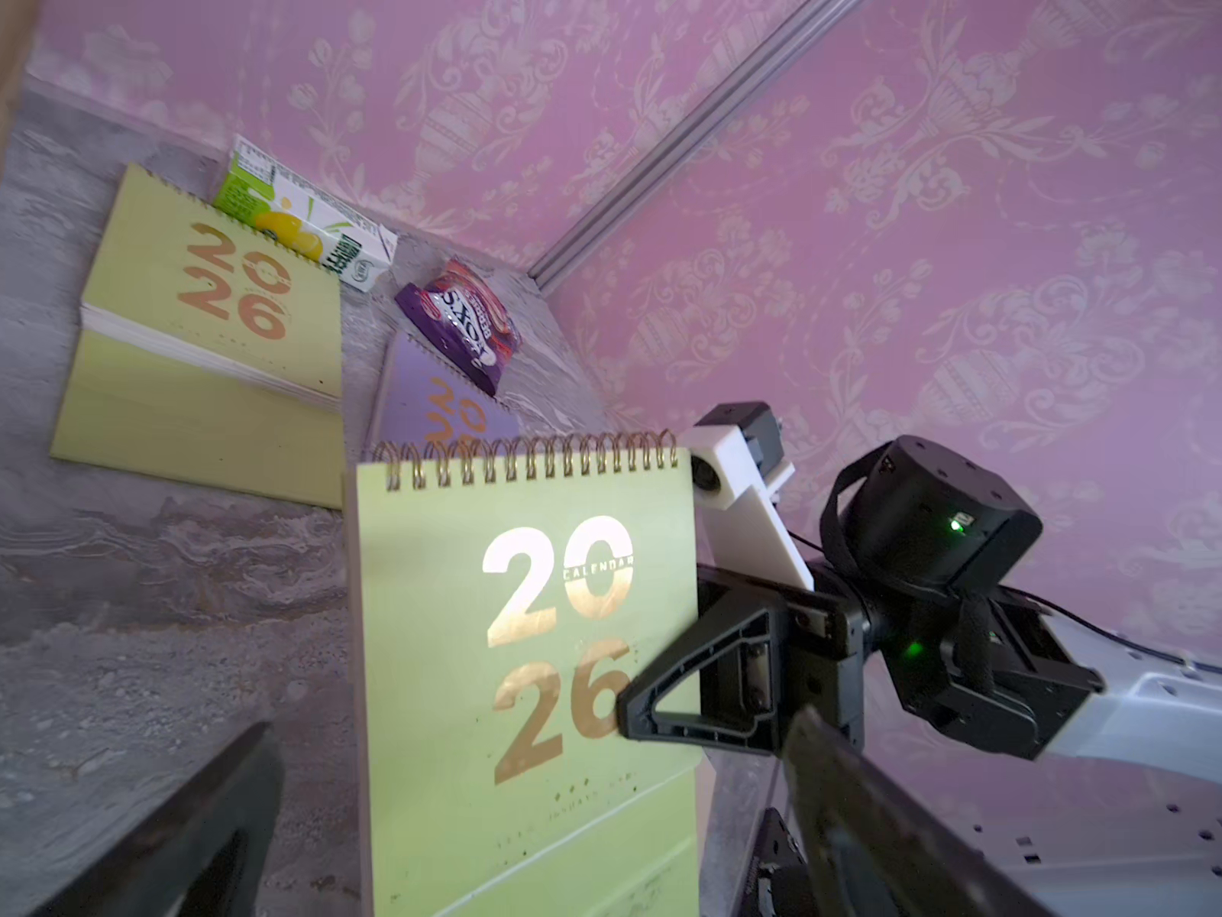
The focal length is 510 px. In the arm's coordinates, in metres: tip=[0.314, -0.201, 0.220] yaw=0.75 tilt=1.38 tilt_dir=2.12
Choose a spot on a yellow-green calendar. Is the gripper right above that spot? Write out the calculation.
Yellow-green calendar: at (520, 552)
Spot straight below the gripper: (143, 900)
Gap right in the image ≈ 0.026 m
Gap up in the image ≈ 0.074 m
Image right, in the arm's axes = (cos(yaw), sin(yaw)) = (cos(0.75), sin(0.75)) = (0.732, 0.682)
Image up, in the arm's axes = (-sin(yaw), cos(yaw)) = (-0.682, 0.732)
Move = gap right × image right + gap up × image up = 0.026 × (0.732, 0.682) + 0.074 × (-0.682, 0.732) = (-0.031, 0.072) m
Goal = tip + move = (0.314, -0.201) + (-0.031, 0.072) = (0.283, -0.129) m
Distance to move = √((-0.031)² + 0.072²) = 0.078 m
Lined up (within 0.02 m)? 0.078 ≥ 0.02, so no
